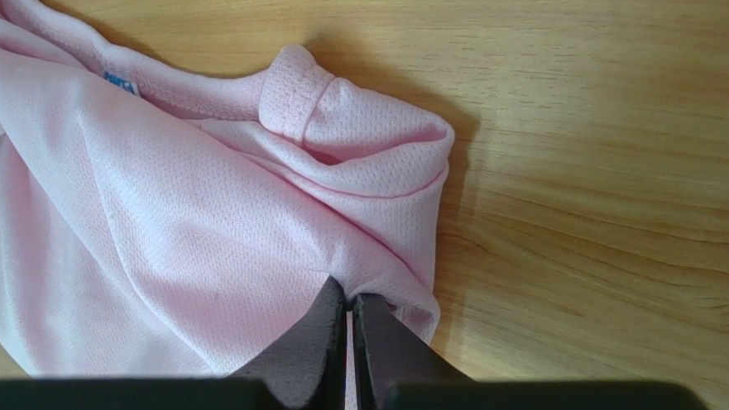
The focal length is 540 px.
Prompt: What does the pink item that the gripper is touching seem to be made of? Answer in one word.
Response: Fabric

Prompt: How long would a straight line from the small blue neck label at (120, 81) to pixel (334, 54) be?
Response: 3.6 in

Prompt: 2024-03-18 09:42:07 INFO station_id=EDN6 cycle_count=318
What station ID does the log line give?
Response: The station ID in the log line is EDN6.

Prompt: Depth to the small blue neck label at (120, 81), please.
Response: 7.1 in

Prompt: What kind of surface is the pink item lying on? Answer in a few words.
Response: A light brown wood-grain surface

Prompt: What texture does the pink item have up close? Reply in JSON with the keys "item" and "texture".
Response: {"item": "pink garment", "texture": "fine mesh-like knit with tiny dimples"}

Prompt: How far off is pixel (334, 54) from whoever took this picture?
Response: 5.1 in

